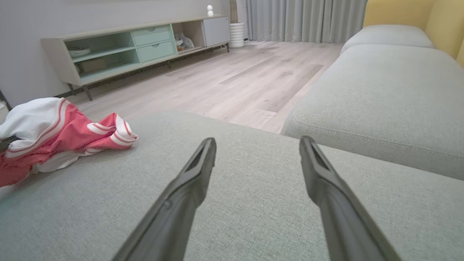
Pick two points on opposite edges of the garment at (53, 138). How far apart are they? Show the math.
Actual size ≈ 13.2 cm
Opposite edges: (41, 98), (63, 168)
Size in the image = √((63 - 41)² + (168 - 98)²) = 73 px
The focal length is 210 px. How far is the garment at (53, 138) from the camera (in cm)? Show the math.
Depth = focal length · actual size / size in the image = 210 · 13.2 / 73 = 38.0 cm
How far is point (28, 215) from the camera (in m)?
0.28
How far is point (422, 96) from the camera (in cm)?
55.2
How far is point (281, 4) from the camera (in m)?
3.44
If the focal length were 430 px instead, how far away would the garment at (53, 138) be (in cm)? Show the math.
Depth = focal length · actual size / size in the image = 430 · 13.2 / 73 = 77.8 cm
